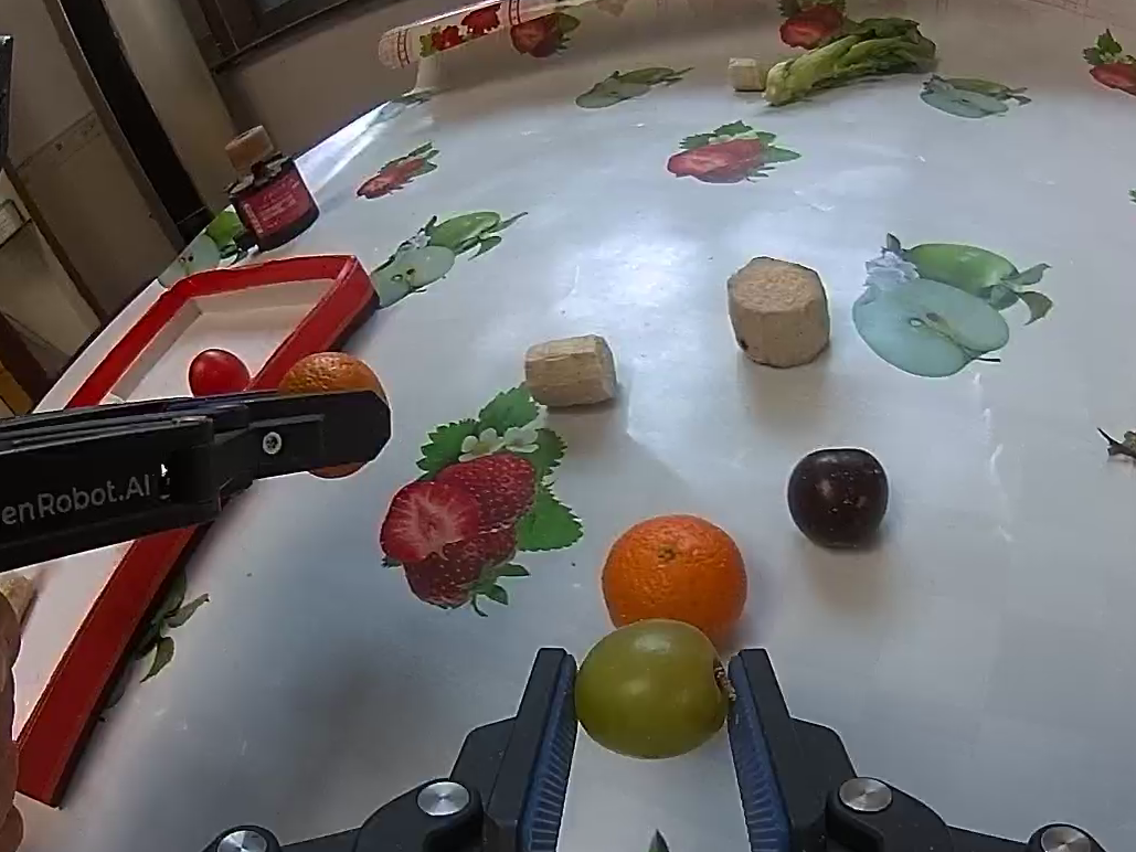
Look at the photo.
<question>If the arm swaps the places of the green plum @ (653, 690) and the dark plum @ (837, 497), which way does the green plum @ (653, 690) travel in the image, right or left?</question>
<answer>right</answer>
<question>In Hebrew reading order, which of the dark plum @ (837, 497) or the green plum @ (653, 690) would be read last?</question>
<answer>the green plum</answer>
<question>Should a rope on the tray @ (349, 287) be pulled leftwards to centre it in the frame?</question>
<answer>no</answer>
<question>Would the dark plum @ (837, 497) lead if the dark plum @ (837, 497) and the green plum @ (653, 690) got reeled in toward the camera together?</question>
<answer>no</answer>
